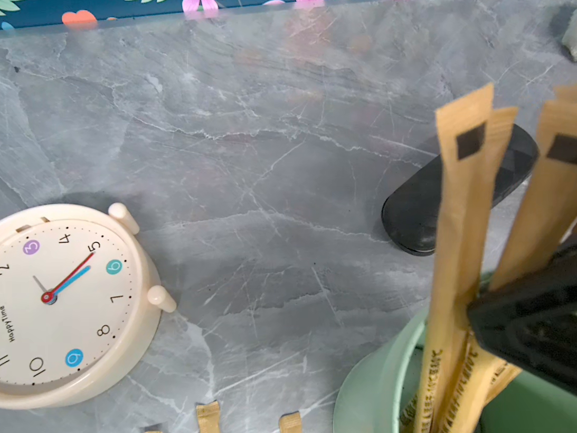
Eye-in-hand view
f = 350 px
Estimate, in the real 3D scene, the distance from point (559, 170) to point (548, 220). In cm, please. No need to be exact. Digits only.

1

Determine the distance from point (306, 3) to point (158, 194). In cm, please. No need to be exact. Digits only.

27

Measure the straight-line distance from point (267, 303) to point (75, 375). In cm, please. No need to be exact. Digits only.

13

